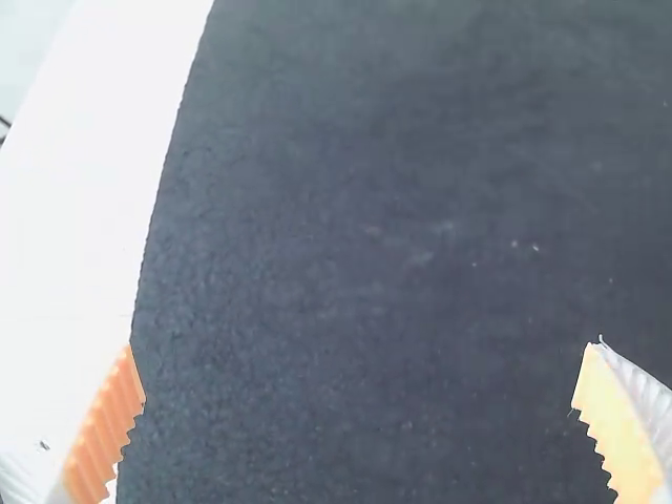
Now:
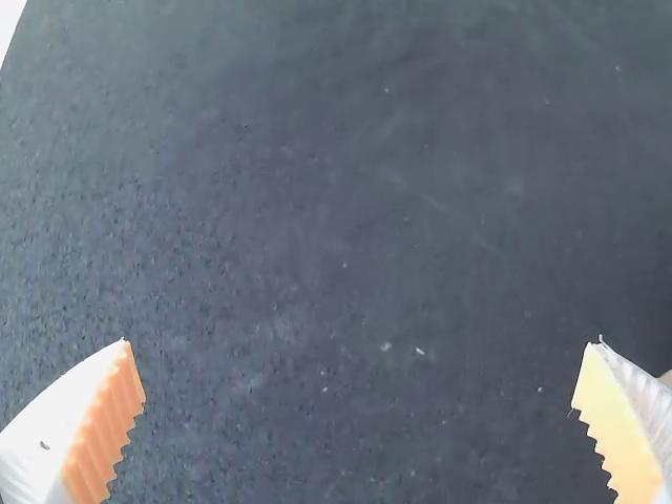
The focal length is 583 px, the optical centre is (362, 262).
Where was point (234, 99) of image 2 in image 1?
[411, 93]
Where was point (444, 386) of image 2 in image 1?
[551, 271]
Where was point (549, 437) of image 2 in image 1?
[618, 311]
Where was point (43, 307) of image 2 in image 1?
[257, 204]
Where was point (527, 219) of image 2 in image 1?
[603, 184]
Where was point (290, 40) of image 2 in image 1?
[447, 62]
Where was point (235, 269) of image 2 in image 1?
[415, 191]
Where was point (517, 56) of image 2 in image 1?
[598, 89]
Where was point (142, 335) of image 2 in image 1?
[344, 225]
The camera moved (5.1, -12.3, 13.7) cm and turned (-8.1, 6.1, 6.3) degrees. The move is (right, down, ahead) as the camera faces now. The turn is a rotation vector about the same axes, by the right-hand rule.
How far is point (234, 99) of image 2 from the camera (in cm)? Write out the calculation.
Same point in image 1: (411, 93)
Lens distortion: too large to triangulate
Estimated depth ≈ 34.7 cm
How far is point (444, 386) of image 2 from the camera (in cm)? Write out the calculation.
Same point in image 1: (551, 271)
Lens distortion: too large to triangulate
Estimated depth ≈ 27.0 cm
